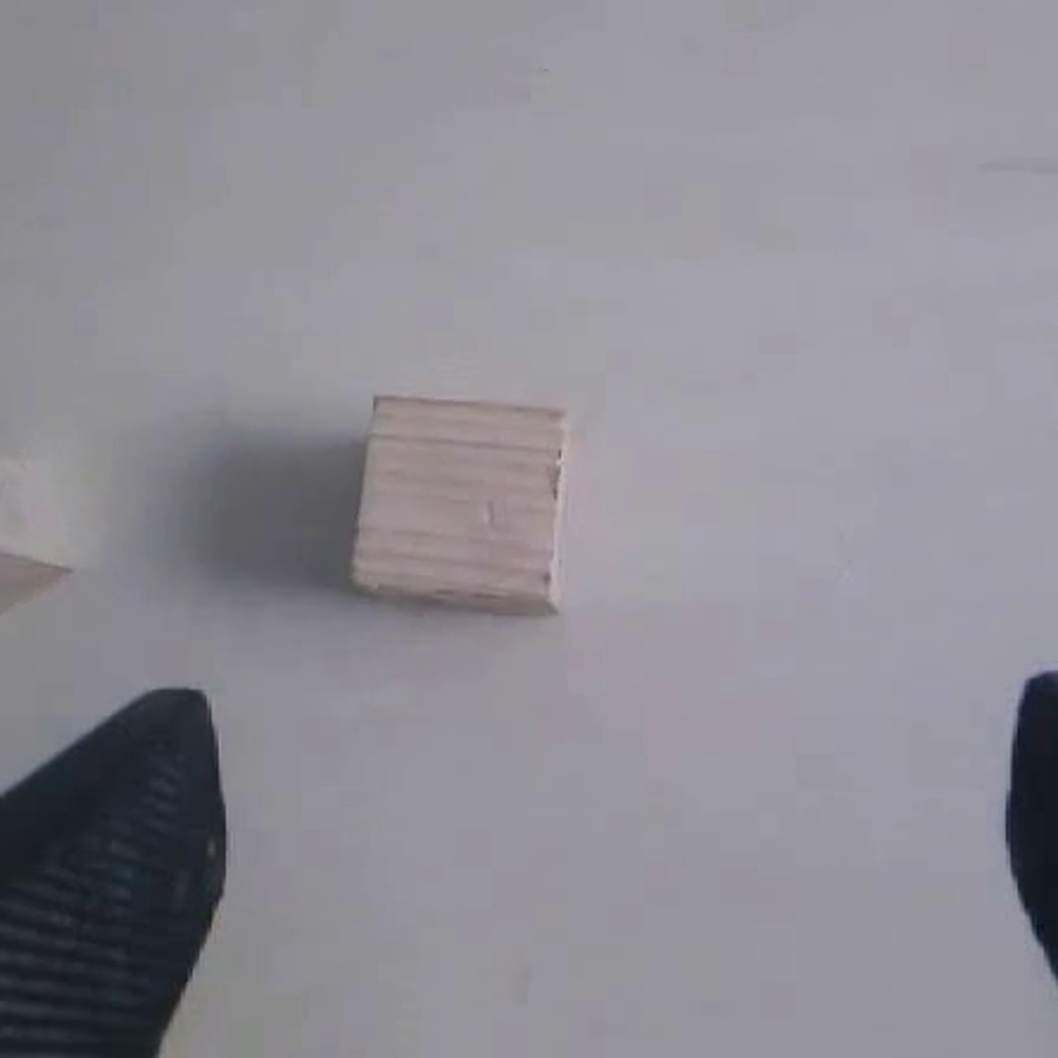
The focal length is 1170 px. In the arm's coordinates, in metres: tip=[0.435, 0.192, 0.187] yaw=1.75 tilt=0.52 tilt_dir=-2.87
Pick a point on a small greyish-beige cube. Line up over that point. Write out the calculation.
Small greyish-beige cube: at (460, 474)
Going straight down, the gripper lands at: (630, 685)
Offset right in the picture ≈ -0.042 m
Offset up in the picture ≈ 0.052 m
Picture right, in the arm's axes = (cos(yaw), sin(yaw)) = (cos(1.75), sin(1.75)) = (-0.178, 0.984)
Picture up, in the arm's axes = (-sin(yaw), cos(yaw)) = (-0.984, -0.178)
Move = offset right * picture right + offset up * picture up = -0.042 * (-0.178, 0.984) + 0.052 * (-0.984, -0.178) = (-0.044, -0.051) m
Goal = tip + move = (0.435, 0.192) + (-0.044, -0.051) = (0.391, 0.141) m
Distance to move = sqrt((-0.044)^2 + (-0.051)^2) = 0.067 m
Lined up already (within 0.02 m)? 0.067 >= 0.02, so no
